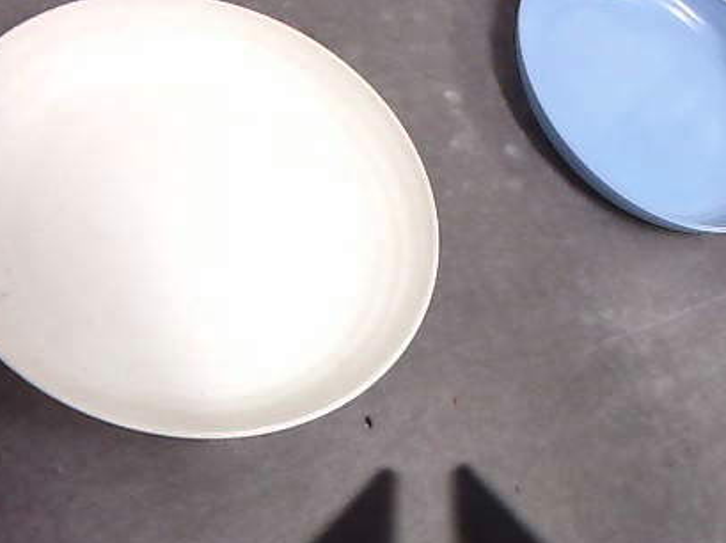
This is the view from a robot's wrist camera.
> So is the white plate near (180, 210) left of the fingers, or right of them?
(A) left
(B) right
A
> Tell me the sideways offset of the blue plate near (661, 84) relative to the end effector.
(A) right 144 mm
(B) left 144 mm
A
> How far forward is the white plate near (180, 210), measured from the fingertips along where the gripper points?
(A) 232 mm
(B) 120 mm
A
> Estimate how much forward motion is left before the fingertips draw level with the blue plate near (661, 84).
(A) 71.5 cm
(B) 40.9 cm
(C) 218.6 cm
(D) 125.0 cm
B
